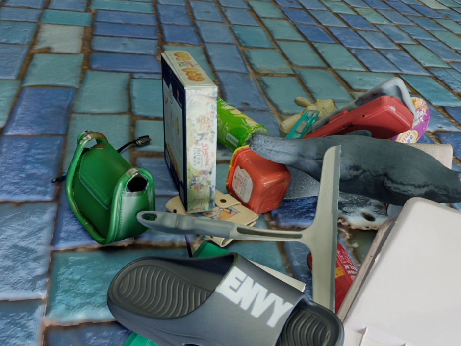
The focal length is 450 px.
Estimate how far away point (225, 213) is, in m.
0.640
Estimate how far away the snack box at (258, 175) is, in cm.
68.2
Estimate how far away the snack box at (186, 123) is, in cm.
65.0
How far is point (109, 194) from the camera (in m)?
0.554
